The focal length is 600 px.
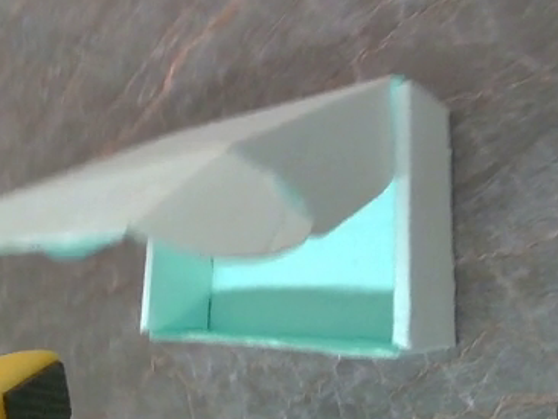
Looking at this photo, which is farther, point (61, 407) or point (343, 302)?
point (343, 302)

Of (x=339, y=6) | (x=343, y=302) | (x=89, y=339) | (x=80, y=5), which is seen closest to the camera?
(x=343, y=302)

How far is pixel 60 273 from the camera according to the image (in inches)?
17.84

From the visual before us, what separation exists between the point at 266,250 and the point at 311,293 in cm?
15.9

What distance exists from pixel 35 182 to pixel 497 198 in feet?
1.295

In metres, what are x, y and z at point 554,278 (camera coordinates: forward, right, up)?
(0.219, 0.102, -0.026)

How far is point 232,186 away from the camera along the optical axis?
0.147 meters

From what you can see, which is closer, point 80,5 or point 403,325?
point 403,325

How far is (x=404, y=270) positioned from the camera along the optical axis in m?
0.216

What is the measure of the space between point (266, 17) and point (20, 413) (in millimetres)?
302

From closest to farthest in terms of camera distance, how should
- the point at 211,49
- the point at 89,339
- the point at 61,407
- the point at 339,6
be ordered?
the point at 61,407
the point at 339,6
the point at 211,49
the point at 89,339

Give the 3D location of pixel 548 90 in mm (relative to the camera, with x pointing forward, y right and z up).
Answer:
(230, 108, 48)

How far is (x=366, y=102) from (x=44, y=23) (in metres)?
0.445

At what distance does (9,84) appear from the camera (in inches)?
22.79

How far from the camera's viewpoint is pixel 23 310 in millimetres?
480

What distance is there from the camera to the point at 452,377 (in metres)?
0.241

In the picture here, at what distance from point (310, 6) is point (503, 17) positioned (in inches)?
4.60

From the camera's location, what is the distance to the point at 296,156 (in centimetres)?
17.3

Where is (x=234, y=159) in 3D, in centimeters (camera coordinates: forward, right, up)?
(15.4, -1.1, 1.3)

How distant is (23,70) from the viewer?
564 millimetres

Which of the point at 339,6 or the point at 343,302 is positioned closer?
the point at 343,302

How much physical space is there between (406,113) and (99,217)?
0.125 m

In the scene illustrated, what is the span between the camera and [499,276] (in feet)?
0.766
